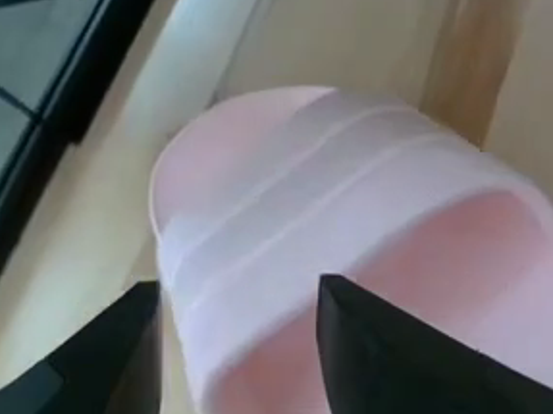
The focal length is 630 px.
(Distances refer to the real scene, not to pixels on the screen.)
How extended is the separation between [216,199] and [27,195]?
0.18 meters

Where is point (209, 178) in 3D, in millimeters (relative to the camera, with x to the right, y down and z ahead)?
(-26, -11, 232)

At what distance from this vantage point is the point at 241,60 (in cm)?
30.0

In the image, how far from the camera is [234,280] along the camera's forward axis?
16.6cm

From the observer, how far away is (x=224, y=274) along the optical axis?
17.0 cm

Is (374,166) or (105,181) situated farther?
(105,181)

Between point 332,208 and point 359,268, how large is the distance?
0.063ft

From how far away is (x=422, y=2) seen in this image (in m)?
0.26

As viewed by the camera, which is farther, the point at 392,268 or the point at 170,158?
the point at 170,158

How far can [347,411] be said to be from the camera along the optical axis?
0.306ft

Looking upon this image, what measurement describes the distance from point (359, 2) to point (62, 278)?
18.7 cm

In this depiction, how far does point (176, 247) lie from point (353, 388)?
110 mm

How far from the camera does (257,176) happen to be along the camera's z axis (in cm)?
18.5

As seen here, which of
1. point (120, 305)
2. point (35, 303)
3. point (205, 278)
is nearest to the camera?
point (120, 305)

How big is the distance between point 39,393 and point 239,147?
0.17 m

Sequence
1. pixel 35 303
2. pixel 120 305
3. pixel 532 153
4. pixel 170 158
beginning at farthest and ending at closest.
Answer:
pixel 35 303 > pixel 170 158 > pixel 532 153 > pixel 120 305

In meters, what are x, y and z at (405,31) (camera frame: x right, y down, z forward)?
(0.049, -0.069, 0.255)

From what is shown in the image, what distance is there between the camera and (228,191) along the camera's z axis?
18.8cm

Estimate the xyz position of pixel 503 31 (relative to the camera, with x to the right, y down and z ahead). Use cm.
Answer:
(7.8, -6.2, 23.2)

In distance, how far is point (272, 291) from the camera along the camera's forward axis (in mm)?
156

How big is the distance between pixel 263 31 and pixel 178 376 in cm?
16.6

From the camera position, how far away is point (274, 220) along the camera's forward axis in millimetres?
170

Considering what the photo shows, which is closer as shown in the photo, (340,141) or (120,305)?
(120,305)
